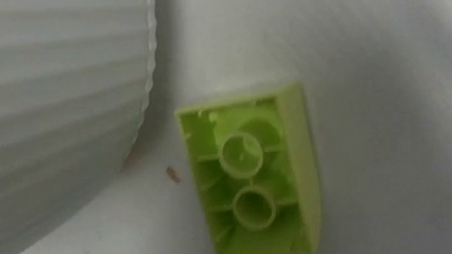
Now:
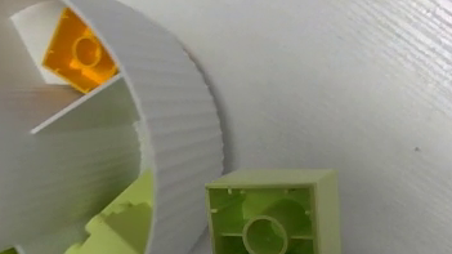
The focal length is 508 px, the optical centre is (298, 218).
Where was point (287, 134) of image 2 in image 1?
[274, 47]
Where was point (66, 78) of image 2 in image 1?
out of view
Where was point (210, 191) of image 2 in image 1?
moved
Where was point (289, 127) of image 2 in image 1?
[278, 34]
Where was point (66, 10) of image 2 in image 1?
out of view
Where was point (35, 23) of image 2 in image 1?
out of view
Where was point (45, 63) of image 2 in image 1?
out of view
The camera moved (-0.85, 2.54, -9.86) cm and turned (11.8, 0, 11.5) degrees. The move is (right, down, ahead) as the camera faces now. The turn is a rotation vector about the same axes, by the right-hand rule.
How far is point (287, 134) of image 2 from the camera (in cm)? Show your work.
Match in image 1: (274, 47)
Lens distortion: small
Without the rotation = (274, 47) rotated by (-11.8, 0, -11.5) degrees = (253, 164)
Shift in x = 253 - 287 = -34 px
Pixels from centre = 253 - 298 = -45 px
Depth = (focal length · move right - pixels from centre · move ahead) / shift = (508 · (-0.85) - (-45) · (-9.86)) / (-34) = (-431.8 - 443.7) / (-34) = -875.5 / (-34) = 25.8 cm
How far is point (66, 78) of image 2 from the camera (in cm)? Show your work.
Match in image 1: out of view, so can't triangulate
Estimated depth ≈ 21.6 cm
